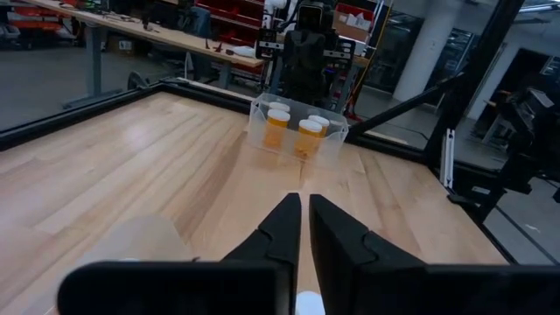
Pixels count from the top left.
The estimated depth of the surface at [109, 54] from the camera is 4.11 metres.
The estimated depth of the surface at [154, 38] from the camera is 2.08 metres.
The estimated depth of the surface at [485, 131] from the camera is 4.35 metres.
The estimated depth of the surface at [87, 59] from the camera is 2.61 metres.
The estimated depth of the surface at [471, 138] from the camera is 4.24 metres.
